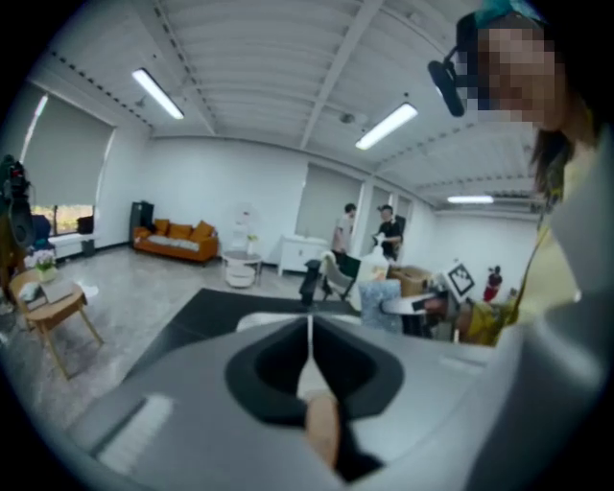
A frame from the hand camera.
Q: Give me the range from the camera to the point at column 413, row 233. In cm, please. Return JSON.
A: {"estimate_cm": 359.5}
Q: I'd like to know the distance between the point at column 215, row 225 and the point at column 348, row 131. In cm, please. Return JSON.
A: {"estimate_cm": 313.8}
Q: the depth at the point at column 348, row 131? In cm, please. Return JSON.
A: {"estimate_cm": 211.7}
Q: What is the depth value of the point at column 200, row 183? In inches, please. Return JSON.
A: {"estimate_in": 96.5}
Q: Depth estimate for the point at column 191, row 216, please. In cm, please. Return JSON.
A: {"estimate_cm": 251.0}
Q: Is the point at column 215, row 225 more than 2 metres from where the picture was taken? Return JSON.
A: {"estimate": true}
